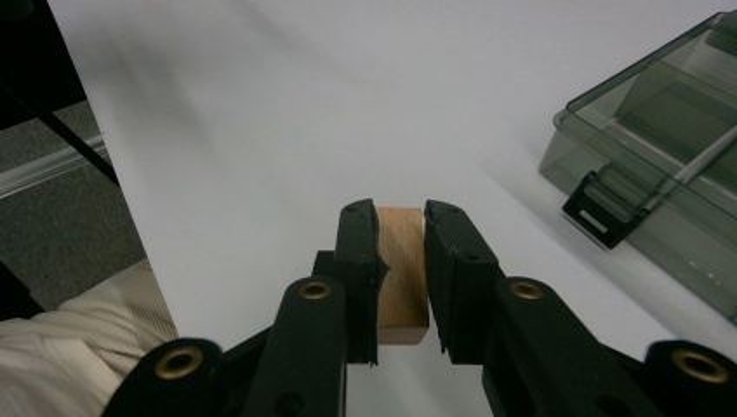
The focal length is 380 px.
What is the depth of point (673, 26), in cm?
26.6
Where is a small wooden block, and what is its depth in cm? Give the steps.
Location: (400, 277)
Edges: (401, 207), (403, 344)
Size in the image = √((403 - 401)² + (344 - 207)²) = 137 px
Real size ≈ 3.5 cm
Distance = focal length · real size / size in the image = 380 · 3.5 / 137 = 9.7 cm
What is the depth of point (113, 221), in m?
1.066
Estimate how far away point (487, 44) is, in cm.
26.1
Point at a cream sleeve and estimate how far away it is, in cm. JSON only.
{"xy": [82, 348], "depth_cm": 22.8}
